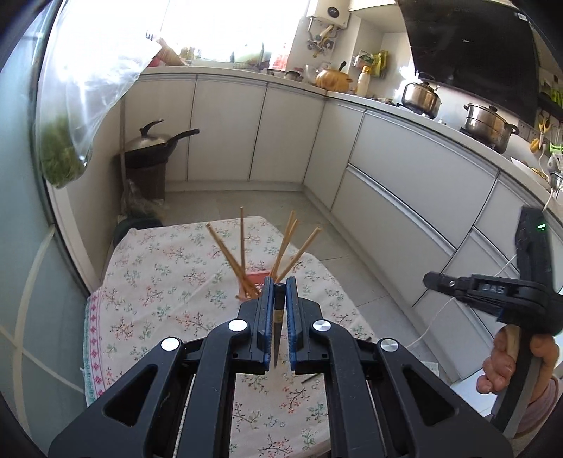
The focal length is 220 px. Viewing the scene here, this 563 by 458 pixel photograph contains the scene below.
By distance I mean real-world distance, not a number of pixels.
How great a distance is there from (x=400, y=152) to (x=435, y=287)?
0.793 metres

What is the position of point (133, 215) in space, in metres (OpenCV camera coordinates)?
(-0.668, -0.066, 0.816)

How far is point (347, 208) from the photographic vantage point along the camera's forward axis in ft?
3.755

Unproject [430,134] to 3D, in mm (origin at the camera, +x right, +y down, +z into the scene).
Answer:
(572, -369, 631)

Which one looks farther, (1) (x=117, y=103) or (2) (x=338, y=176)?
(2) (x=338, y=176)

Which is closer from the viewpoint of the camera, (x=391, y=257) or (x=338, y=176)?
(x=391, y=257)

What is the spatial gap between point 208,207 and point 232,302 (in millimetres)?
876

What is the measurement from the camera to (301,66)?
4.730 ft

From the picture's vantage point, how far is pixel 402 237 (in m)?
0.819

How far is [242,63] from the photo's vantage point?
47.14 inches

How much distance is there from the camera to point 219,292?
46.3cm

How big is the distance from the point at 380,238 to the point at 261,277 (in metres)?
0.723

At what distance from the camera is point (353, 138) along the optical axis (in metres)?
1.038

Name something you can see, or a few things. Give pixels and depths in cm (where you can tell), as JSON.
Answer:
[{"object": "black chopstick", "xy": [278, 317]}, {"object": "dark stand", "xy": [147, 181], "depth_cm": 88.5}]

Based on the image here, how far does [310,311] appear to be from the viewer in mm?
89

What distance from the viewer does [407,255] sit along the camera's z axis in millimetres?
792

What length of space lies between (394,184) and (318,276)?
22.40 inches

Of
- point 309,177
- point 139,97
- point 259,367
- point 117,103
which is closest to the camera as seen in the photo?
point 259,367
